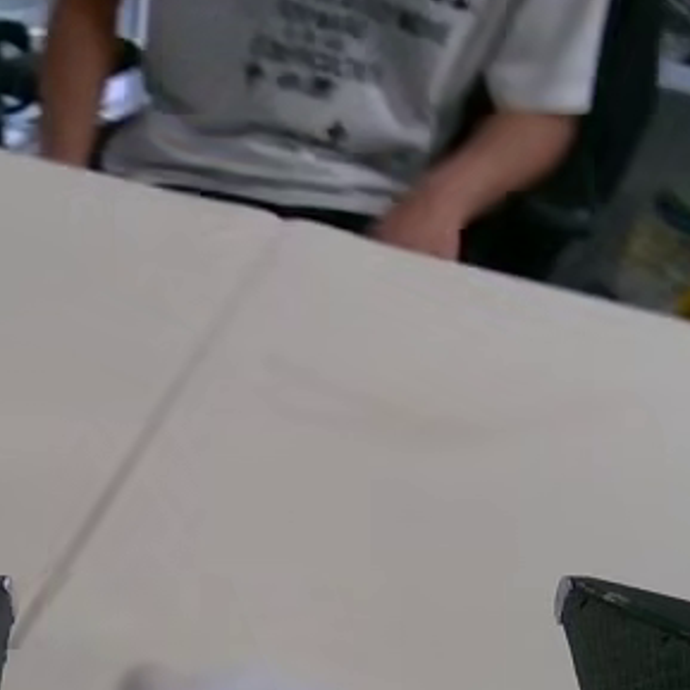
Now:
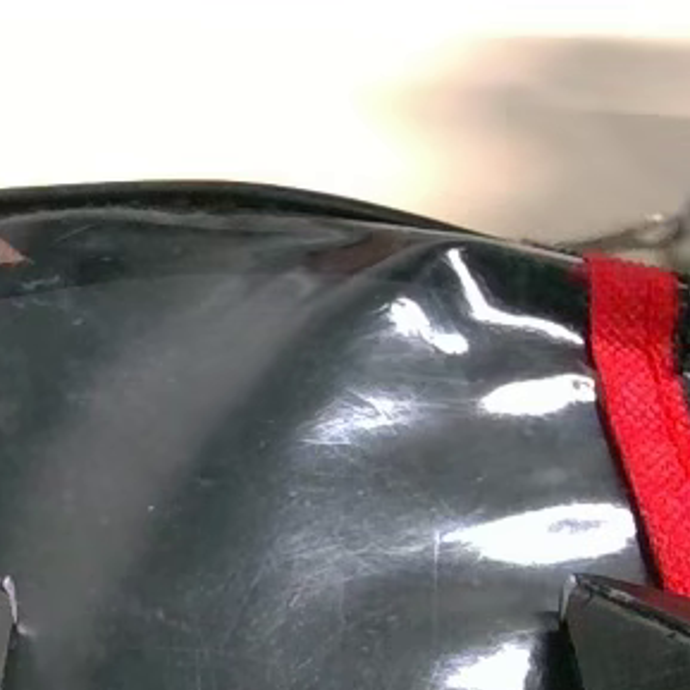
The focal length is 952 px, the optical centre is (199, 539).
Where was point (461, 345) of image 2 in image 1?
out of view
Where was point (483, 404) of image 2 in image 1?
out of view
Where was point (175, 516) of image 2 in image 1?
out of view
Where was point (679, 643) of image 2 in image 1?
on the gripper
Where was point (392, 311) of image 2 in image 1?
out of view
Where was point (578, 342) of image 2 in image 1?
out of view
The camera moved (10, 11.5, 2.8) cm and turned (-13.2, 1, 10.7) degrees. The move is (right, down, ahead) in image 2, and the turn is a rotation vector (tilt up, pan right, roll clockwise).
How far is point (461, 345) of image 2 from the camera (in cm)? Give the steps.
In image 1: out of view, so can't triangulate
Depth ~ 12.9 cm
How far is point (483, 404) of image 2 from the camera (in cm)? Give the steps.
In image 1: out of view, so can't triangulate
Depth ~ 12.4 cm
